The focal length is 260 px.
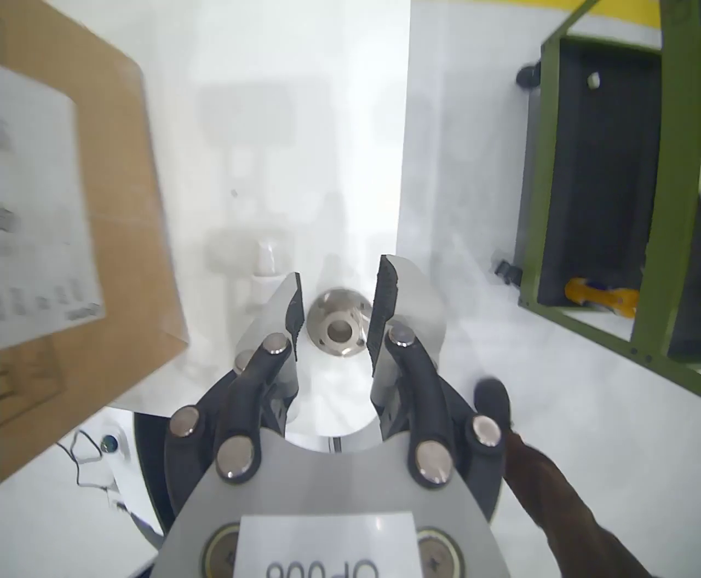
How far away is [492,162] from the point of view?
0.749 meters

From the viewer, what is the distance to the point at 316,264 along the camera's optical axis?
211 mm

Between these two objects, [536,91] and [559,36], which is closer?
[559,36]

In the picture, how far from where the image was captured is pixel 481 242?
791mm

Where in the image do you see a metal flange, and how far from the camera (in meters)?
(337,330), 0.199 meters

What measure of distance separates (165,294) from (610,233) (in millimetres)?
961

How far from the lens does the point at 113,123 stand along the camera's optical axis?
16.2cm

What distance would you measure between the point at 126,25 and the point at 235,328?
0.867ft

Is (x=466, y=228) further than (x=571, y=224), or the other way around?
(x=466, y=228)

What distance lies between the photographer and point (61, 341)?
4.85 inches

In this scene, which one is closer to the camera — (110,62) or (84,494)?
(110,62)

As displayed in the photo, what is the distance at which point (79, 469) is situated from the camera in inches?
42.50

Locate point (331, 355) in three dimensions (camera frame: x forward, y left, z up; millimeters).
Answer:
(208, 7, -58)

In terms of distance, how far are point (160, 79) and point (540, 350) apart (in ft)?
3.590

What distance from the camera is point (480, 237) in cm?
78.9

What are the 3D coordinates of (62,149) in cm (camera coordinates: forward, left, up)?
(12.8, 14.7, 7.1)

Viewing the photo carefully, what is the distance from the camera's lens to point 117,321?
6.29 inches

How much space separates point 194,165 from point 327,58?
0.424ft
